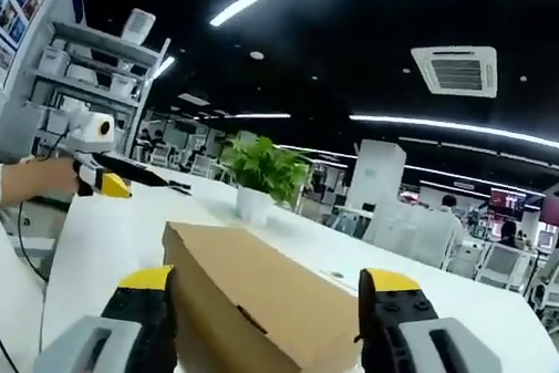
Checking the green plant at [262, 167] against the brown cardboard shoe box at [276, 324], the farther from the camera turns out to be the green plant.
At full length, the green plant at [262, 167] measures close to 34.7 centimetres.
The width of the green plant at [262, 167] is 18.2 centimetres.
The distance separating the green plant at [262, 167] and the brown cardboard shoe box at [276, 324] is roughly 72.5 centimetres.
